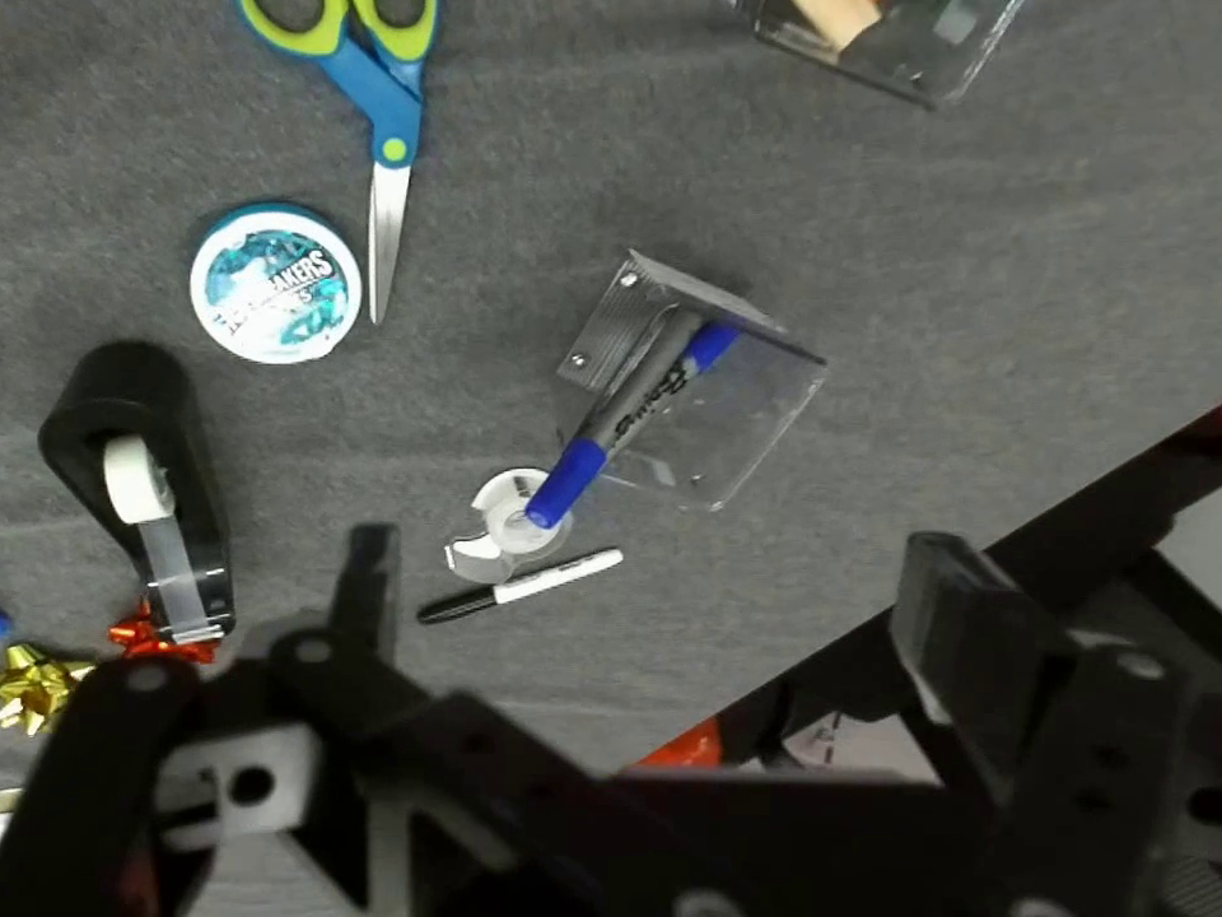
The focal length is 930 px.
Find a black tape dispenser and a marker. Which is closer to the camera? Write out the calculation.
Black tape dispenser: pixel (120, 434), depth ≈ 43.8 cm
Marker: pixel (460, 606), depth ≈ 61.2 cm
Comparison: 43.8 < 61.2
Closer to the camera: black tape dispenser
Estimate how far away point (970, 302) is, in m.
0.540
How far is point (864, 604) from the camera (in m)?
0.695
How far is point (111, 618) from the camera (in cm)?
57.0
